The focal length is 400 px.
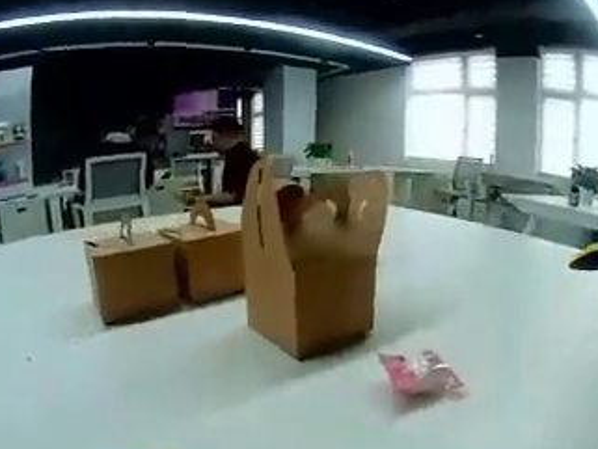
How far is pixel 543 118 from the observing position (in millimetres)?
4120

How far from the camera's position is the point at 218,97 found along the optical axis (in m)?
3.302

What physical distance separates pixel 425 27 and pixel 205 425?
4960mm

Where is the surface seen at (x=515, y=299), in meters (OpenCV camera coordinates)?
(0.303, 0.094, 0.486)

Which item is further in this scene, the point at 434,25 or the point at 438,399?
the point at 434,25

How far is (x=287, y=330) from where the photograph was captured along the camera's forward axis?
0.345 metres

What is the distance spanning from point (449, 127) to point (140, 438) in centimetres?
562.2

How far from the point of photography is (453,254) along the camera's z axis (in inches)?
28.25

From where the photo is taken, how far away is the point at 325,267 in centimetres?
34.1

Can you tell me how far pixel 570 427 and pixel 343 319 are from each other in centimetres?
22.6

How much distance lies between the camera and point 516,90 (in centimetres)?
431.8

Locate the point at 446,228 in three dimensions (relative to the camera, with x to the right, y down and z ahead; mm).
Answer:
(379, 1, 974)

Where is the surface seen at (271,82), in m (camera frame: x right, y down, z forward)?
(-0.469, -2.417, 6.387)

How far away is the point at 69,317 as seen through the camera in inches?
16.62

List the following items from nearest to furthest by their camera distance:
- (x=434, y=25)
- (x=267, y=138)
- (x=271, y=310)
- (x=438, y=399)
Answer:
1. (x=438, y=399)
2. (x=271, y=310)
3. (x=434, y=25)
4. (x=267, y=138)

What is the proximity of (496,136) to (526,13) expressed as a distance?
1797mm

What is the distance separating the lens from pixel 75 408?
0.815 feet

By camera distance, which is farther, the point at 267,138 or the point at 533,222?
the point at 267,138

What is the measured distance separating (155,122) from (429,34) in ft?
12.567

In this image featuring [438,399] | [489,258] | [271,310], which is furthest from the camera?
[489,258]

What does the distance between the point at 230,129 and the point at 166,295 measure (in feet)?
8.001

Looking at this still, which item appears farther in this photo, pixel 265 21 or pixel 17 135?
pixel 265 21

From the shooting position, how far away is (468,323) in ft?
1.341
